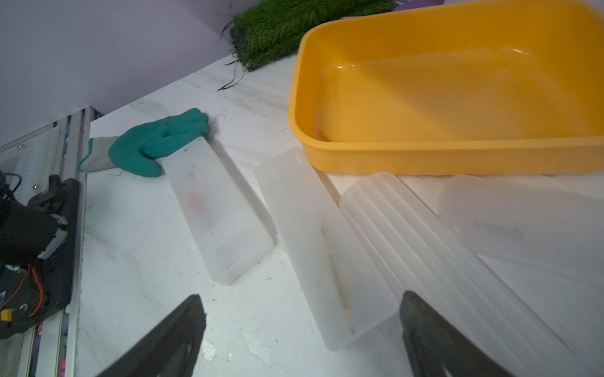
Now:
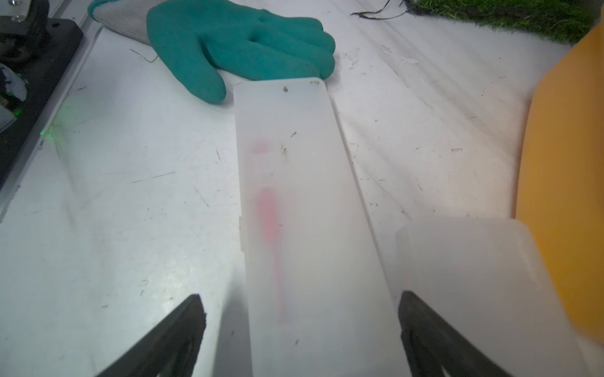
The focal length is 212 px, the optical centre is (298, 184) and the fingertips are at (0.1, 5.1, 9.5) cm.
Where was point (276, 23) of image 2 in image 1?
[174, 121]
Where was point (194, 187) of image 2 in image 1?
[162, 215]
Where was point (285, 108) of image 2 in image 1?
[191, 158]
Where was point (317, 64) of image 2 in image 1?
[199, 130]
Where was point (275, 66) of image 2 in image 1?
[179, 142]
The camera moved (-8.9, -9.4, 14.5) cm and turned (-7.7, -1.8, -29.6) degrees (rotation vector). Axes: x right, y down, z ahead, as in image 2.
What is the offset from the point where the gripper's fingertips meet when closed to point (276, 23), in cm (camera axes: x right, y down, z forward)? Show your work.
Same point in image 1: (174, 121)
Lens distortion: small
With the camera's turn undone = (174, 121) rotated by (7.7, 1.8, 29.6) degrees = (231, 35)
Parallax in x = 231 - 276 = -45 px
Pixels from centre = 231 - 298 = -67 px
Depth = (focal length * move right - pixels from centre * move ahead) / parallax = (212 * (-8.9) - (-67) * 14.5) / (-45) = (-1886.8 - (-971.5)) / (-45) = -915.3 / (-45) = 20.3 cm
Right of the camera ≈ -2.1 cm
Down from the camera ≈ -14.4 cm
From the fingertips = (right, down, depth) - fingertips = (-2.1, -14.4, 20.3) - (0.1, 5.1, 9.5) = (-2.2, -19.5, 10.8) cm
Between the fingers? no
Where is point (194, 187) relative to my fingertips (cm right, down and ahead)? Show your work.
Same point in image 1: (162, 215)
Lens distortion: small, but non-square pixels can throw off triangulation
Estimated depth ≈ 14.2 cm
Right of the camera = (x - centre x) * depth / focal length = (194 - 298) * 14.2 / 212 = -7.0 cm
Down from the camera = (y - centre y) * depth / focal length = (187 - 184) * 14.2 / 212 = 0.2 cm
From the fingertips = (right, down, depth) - fingertips = (-7.0, 0.2, 14.2) - (0.1, 5.1, 9.5) = (-7.1, -4.9, 4.7) cm
Between the fingers? no
